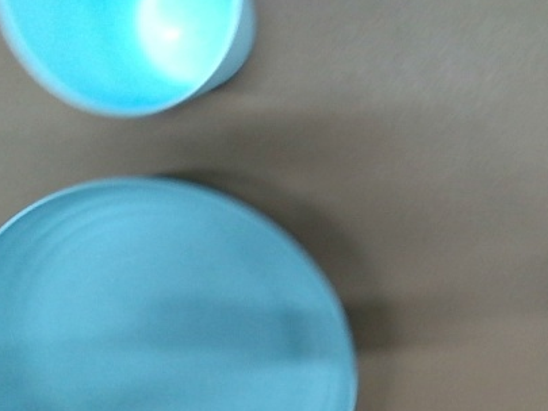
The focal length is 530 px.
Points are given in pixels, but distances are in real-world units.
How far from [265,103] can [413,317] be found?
0.425ft

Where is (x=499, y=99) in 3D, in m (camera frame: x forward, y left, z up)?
(0.236, -0.105, 0.049)

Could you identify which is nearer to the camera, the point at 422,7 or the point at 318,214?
the point at 422,7

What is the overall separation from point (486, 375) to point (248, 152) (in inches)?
6.66

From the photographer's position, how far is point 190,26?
0.253 meters

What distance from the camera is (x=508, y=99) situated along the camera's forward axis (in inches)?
9.28

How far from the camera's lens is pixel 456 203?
0.248m

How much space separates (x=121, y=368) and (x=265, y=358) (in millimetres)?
80

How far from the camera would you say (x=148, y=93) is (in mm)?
238

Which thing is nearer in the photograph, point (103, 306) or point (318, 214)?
point (318, 214)

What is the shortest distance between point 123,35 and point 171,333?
0.484ft

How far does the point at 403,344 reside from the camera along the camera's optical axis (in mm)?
264

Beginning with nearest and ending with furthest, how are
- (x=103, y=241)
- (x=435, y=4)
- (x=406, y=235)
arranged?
(x=435, y=4), (x=406, y=235), (x=103, y=241)

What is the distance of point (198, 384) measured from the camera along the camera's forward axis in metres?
0.284

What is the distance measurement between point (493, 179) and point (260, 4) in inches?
5.32

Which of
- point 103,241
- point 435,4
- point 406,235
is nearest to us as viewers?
point 435,4

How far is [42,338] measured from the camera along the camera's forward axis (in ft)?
0.958

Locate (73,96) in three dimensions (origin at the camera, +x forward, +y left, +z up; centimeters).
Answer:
(19.5, 6.9, 3.8)

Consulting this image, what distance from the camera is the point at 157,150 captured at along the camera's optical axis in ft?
0.871

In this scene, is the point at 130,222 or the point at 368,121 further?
the point at 130,222

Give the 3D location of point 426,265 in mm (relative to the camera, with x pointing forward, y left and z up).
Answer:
(255, -77, -30)

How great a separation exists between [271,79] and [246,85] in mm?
12

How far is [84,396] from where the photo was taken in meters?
0.296
